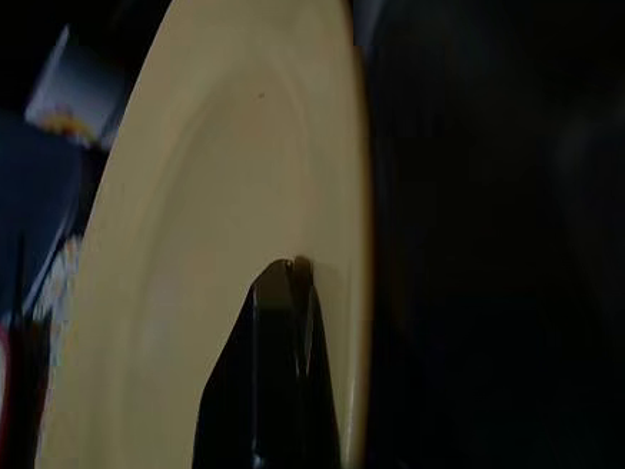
| pixel (306,259) vs pixel (92,363) nearer | pixel (306,259) |
| pixel (158,326) camera distance | 19.6 centimetres |
| farther item, pixel (256,135) vs pixel (90,395) | pixel (90,395) |
